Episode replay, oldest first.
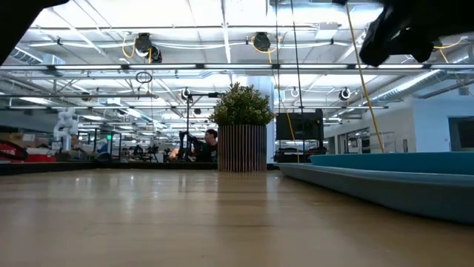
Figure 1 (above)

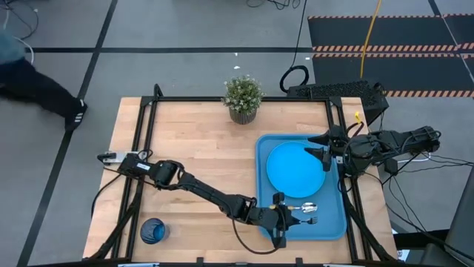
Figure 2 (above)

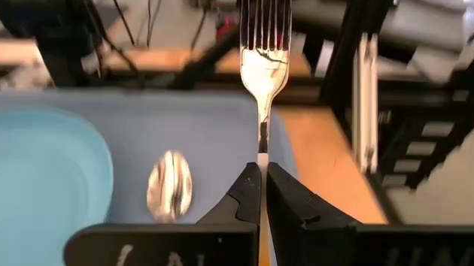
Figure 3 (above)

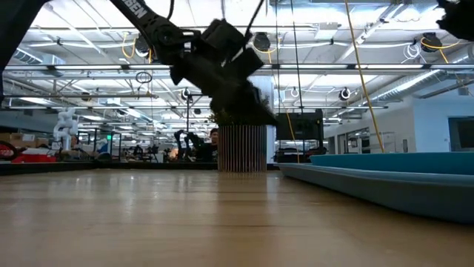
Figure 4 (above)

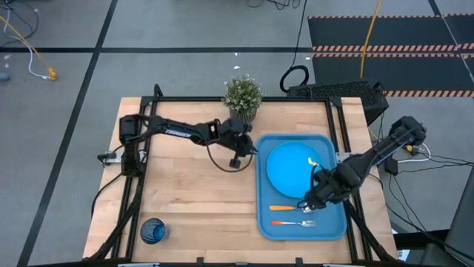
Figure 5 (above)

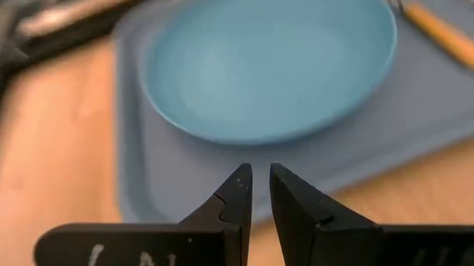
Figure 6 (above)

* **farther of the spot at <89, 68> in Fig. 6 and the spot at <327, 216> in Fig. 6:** the spot at <89, 68> in Fig. 6
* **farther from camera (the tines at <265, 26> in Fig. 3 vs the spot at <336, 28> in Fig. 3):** the spot at <336, 28> in Fig. 3
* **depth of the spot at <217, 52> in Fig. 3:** 293 millimetres
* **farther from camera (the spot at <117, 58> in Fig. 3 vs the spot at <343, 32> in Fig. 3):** the spot at <117, 58> in Fig. 3
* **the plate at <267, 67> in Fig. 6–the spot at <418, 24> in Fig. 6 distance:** 158 millimetres
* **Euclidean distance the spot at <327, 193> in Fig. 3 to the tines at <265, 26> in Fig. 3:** 198 millimetres
